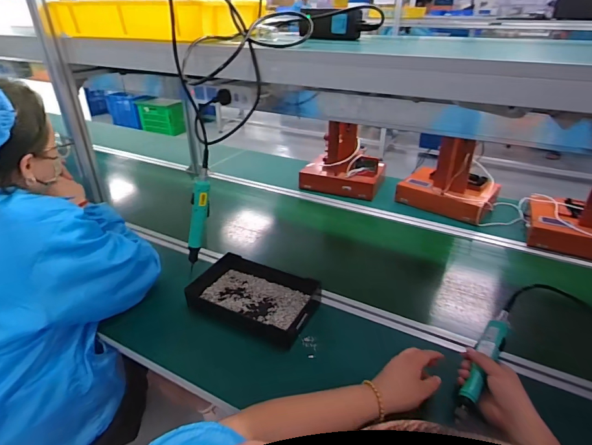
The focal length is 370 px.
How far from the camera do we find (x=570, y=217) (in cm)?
104.2

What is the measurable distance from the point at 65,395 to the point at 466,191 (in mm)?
1154

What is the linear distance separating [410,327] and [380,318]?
62 mm

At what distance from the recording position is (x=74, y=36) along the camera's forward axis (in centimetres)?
90.0

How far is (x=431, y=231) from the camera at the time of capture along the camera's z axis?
1167 mm

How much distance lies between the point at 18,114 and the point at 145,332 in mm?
487

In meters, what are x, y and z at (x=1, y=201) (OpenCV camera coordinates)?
(-0.492, -0.035, 0.626)

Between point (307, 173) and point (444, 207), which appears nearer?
point (444, 207)

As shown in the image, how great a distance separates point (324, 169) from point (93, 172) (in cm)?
74.4

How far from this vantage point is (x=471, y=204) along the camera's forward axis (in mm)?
1107

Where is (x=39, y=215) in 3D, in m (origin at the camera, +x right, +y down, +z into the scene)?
(-0.441, -0.012, 0.644)

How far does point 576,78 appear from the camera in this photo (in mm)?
842

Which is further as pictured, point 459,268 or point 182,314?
point 459,268

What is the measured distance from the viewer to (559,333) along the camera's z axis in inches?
28.94

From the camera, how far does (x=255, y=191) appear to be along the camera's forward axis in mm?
1479

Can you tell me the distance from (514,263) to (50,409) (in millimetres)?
1166

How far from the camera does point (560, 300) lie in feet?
2.228

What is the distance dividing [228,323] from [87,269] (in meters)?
0.287

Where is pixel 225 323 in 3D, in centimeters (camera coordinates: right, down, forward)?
(-14.5, 20.8, 77.6)

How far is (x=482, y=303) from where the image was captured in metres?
0.834

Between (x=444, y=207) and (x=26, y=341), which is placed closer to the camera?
(x=26, y=341)

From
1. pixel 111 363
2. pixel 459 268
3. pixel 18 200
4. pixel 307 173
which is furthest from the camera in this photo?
pixel 307 173

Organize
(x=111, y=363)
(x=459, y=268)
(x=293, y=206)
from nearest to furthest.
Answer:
(x=111, y=363) → (x=459, y=268) → (x=293, y=206)
